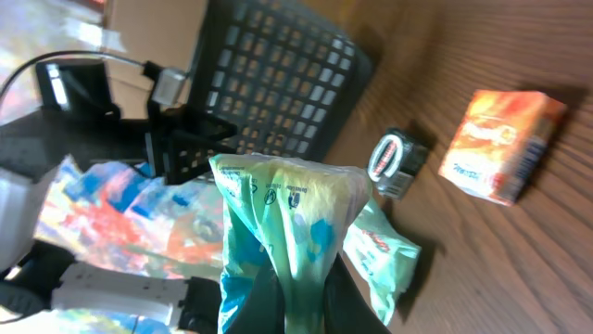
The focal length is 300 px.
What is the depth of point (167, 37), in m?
0.862
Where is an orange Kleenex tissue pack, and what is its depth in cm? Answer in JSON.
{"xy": [511, 119], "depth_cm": 19.6}
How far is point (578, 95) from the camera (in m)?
0.189
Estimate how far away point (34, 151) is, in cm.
35.8
